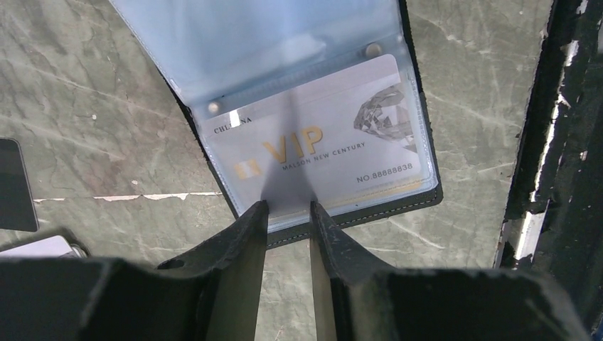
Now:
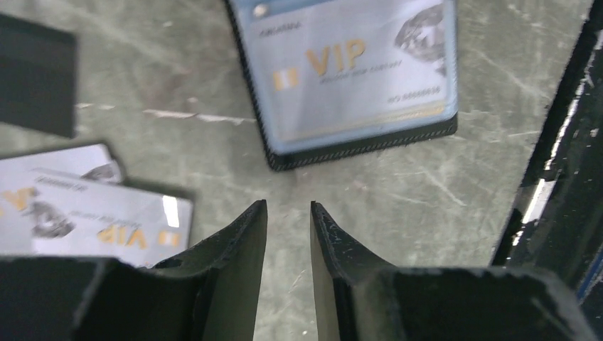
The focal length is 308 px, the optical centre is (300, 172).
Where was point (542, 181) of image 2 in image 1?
[529, 214]
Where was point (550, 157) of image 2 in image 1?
[534, 188]
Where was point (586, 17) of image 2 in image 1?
[544, 33]
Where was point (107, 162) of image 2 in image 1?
[71, 249]
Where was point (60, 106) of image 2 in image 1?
[18, 203]
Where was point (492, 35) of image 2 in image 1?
[435, 71]
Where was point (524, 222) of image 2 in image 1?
[517, 258]
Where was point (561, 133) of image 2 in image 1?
[542, 162]
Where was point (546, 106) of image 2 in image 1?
[517, 135]
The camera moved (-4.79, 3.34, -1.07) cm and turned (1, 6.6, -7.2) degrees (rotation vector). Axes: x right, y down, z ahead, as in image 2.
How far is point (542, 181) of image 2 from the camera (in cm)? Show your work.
Match in image 1: (529, 214)
Lens distortion: small
Without the rotation = (529, 214) rotated by (-1, -6.6, 7.2) degrees = (472, 241)
Parallax in x = 472 − 542 = -70 px
Pixels from centre = 472 − 300 = 172 px
Depth = (focal length × move right − pixels from centre × move ahead) ÷ parallax = (308 × (-4.79) − 172 × (-1.07)) ÷ (-70) = (-1475.32 − (-184.04)) ÷ (-70) = -1291.28 ÷ (-70) = 18.4 cm
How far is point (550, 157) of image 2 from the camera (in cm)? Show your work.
Match in image 1: (534, 188)
Lens distortion: small
Without the rotation = (534, 188) rotated by (-1, -6.6, 7.2) degrees = (479, 217)
Parallax in x = 479 − 550 = -71 px
Pixels from centre = 479 − 300 = 179 px
Depth = (focal length × move right − pixels from centre × move ahead) ÷ parallax = (308 × (-4.79) − 179 × (-1.07)) ÷ (-71) = (-1475.32 − (-191.53)) ÷ (-71) = -1283.79 ÷ (-71) = 18.1 cm
